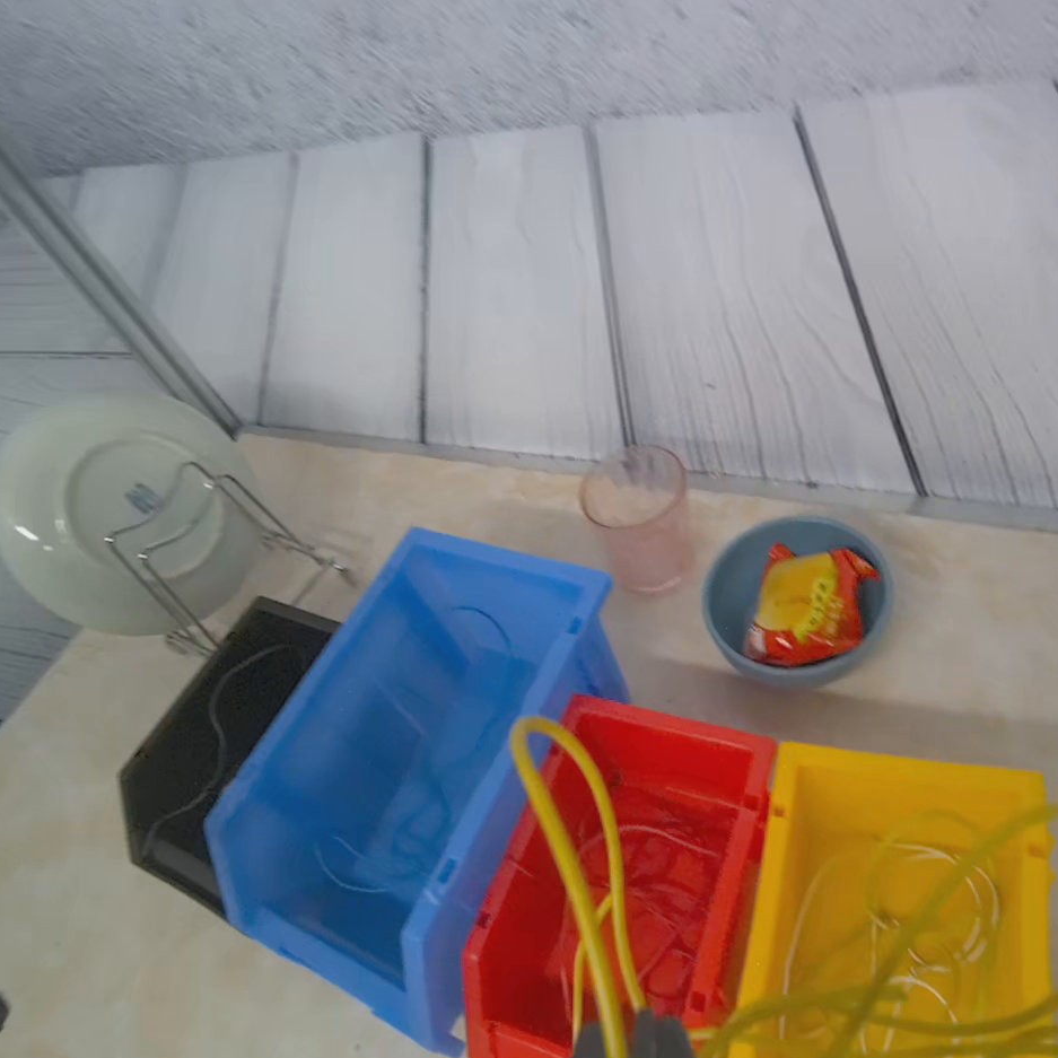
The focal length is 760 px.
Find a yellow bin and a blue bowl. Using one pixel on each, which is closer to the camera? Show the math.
Yellow bin: at (845, 797), depth ≈ 38.0 cm
Blue bowl: at (807, 534), depth ≈ 50.7 cm
Comparison: 38.0 < 50.7
Closer: yellow bin
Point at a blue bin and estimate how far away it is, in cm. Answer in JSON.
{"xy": [364, 821], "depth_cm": 48.3}
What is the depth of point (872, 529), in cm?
53.7
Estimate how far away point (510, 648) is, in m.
0.538
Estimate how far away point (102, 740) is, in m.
0.609
